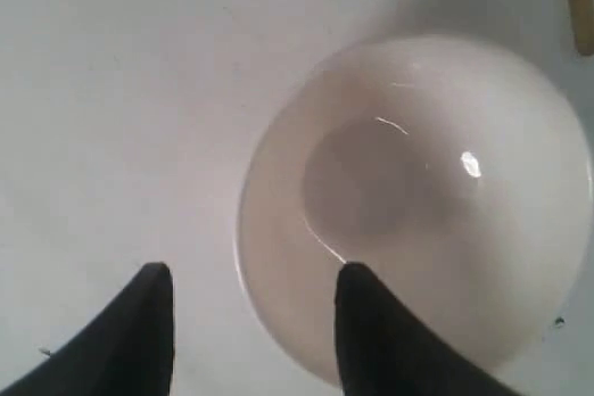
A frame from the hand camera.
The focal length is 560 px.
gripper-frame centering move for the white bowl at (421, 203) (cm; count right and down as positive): 6.4, 2.1
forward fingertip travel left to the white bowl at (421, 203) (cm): 9.3
